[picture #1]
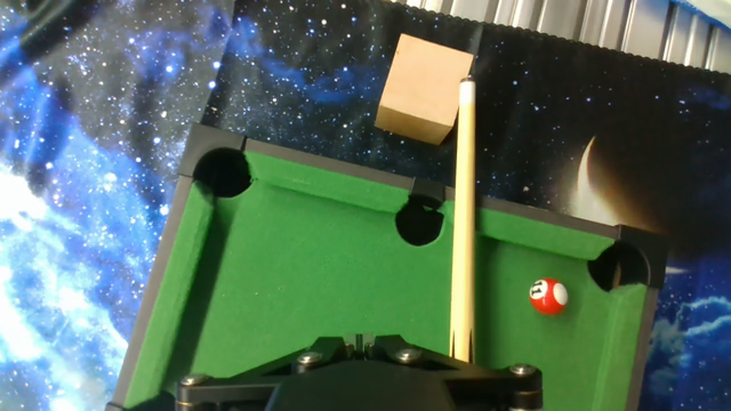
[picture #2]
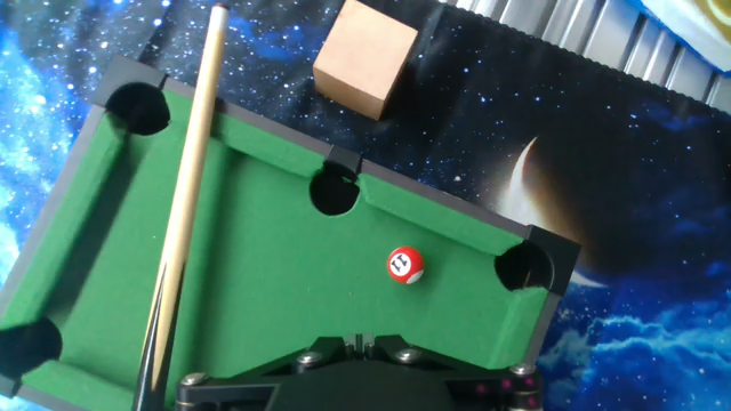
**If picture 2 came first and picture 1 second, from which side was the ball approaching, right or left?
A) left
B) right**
A)

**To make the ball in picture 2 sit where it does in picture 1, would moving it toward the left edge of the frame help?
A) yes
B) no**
B)

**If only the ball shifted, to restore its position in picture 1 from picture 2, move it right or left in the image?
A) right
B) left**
A)

